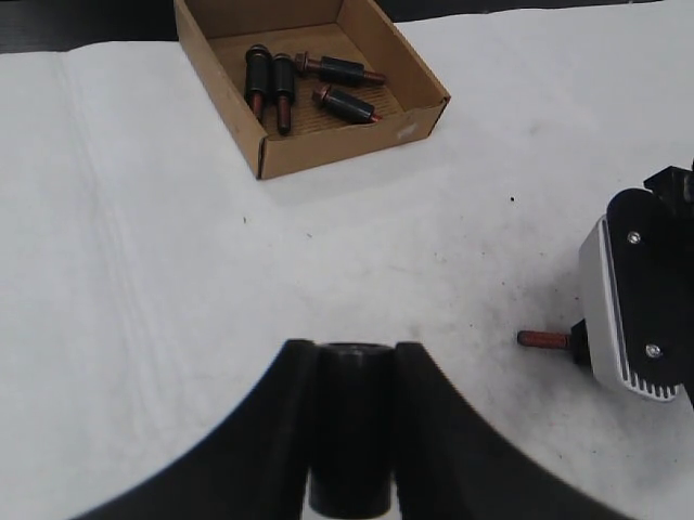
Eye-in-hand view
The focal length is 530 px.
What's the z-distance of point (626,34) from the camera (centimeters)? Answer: 60.1cm.
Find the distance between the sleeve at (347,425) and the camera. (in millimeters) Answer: 108mm.
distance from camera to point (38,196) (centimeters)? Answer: 31.7cm.
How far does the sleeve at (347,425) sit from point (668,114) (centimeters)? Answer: 54.3cm.
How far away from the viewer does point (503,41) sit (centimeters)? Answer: 53.4cm.
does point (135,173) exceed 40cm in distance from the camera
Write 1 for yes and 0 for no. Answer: 0
